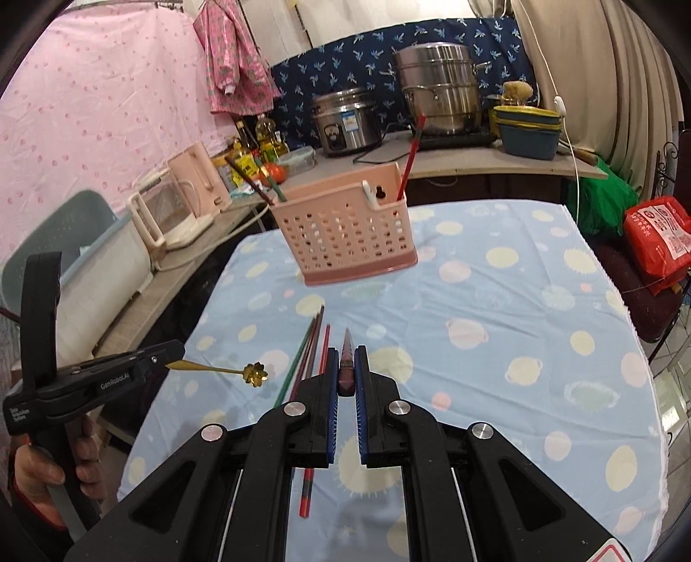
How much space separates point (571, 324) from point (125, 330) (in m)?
0.741

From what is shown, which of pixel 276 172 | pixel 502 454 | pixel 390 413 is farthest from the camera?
pixel 276 172

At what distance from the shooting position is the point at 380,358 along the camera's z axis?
29.5cm

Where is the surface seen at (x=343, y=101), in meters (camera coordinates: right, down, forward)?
(-0.013, -0.686, 0.799)

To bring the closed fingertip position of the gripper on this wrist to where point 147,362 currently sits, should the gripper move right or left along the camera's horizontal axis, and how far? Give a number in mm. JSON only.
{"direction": "left", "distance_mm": 152}

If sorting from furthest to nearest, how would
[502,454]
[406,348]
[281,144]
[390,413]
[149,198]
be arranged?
[281,144]
[149,198]
[406,348]
[390,413]
[502,454]

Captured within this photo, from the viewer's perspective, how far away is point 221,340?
39.5 cm

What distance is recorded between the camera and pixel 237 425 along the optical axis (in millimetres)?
272

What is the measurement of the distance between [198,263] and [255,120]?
100.4cm

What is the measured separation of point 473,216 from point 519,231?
10.0 centimetres

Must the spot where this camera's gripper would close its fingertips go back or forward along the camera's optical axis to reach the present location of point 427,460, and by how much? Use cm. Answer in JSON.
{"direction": "back", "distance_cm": 7.7}

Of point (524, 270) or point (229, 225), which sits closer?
point (524, 270)

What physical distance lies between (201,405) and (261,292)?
8.95 inches

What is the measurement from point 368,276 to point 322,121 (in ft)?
2.523

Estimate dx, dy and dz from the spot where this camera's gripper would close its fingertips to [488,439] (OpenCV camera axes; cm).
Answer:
(3.7, 0.3, -7.3)

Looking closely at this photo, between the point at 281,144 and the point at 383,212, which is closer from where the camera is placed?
the point at 383,212

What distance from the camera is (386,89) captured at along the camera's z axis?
3.081 feet

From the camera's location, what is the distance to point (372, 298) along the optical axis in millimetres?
371

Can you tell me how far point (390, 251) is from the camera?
39.1cm

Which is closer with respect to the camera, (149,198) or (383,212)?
(383,212)

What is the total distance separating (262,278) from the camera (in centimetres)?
50.3

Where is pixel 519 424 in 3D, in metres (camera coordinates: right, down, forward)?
(0.158, 0.123, 0.186)

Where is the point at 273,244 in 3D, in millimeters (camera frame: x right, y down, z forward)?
(-171, -107, 597)

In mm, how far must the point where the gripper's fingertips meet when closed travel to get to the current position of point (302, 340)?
228

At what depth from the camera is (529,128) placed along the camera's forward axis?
494 millimetres

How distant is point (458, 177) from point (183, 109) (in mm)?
1143

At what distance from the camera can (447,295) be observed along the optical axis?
0.334 m
